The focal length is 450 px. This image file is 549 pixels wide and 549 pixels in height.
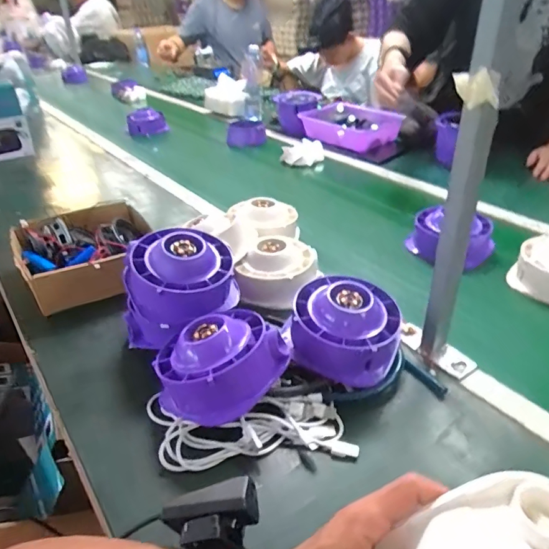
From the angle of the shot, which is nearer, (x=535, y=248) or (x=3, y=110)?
(x=535, y=248)

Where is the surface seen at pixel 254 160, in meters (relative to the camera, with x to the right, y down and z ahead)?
(-0.055, -0.318, 1.272)

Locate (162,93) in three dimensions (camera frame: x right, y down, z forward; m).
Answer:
(-0.562, -0.913, 2.285)

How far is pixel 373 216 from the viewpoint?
3.347ft

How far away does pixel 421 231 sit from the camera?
821 mm

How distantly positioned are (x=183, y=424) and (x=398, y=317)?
27.1 centimetres

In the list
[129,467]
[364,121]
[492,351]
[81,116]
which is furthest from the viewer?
[81,116]

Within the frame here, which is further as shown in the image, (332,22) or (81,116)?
(81,116)

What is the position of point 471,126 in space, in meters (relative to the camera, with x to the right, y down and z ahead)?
(0.180, -0.135, 0.414)

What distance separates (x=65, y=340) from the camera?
0.655m

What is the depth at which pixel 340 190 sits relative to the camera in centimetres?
113.4

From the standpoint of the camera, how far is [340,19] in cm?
170.7

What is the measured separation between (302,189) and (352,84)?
102.0 cm

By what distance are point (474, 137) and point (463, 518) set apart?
318mm

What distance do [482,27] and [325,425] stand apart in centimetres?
40.4

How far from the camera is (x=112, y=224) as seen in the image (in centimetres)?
78.8

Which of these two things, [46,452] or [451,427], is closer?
[451,427]

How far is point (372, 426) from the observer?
49.3 cm

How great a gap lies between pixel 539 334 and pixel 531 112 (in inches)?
32.40

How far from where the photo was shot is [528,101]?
119.7cm

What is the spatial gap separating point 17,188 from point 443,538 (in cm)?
128.0

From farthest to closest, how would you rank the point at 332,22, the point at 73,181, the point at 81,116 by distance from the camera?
1. the point at 81,116
2. the point at 332,22
3. the point at 73,181

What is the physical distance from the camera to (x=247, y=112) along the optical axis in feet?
5.323
